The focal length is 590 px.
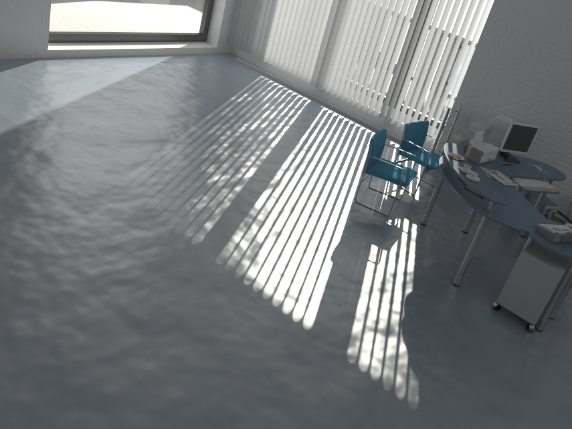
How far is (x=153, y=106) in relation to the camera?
7139mm

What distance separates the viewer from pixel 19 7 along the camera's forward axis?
7.09 m

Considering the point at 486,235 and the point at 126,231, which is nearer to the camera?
the point at 126,231

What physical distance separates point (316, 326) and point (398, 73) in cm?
503

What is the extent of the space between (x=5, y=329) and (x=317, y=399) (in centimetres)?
189

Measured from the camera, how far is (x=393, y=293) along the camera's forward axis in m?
4.88

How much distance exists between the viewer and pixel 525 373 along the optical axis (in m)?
4.38

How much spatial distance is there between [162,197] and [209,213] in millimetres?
451

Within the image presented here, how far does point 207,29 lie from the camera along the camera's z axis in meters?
9.84

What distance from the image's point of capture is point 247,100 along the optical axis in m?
8.19

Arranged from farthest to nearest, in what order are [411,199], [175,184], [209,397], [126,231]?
[411,199] → [175,184] → [126,231] → [209,397]

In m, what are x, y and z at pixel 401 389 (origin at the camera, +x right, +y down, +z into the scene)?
(0.76, 1.15, 3.91)

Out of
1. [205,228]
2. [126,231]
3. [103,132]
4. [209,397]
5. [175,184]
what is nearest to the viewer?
[209,397]

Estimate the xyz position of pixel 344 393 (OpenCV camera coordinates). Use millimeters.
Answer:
(367, 1126, 3747)

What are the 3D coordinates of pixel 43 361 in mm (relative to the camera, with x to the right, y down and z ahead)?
(-1360, 823, 3408)

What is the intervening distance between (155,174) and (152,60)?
3630mm

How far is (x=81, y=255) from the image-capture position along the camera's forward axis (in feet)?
14.2

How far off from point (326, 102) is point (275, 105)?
953mm

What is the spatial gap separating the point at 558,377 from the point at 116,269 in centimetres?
337

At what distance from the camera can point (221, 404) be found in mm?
3439

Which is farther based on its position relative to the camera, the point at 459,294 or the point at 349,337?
the point at 459,294

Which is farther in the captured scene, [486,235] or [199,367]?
[486,235]

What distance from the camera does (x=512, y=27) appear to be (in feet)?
22.8
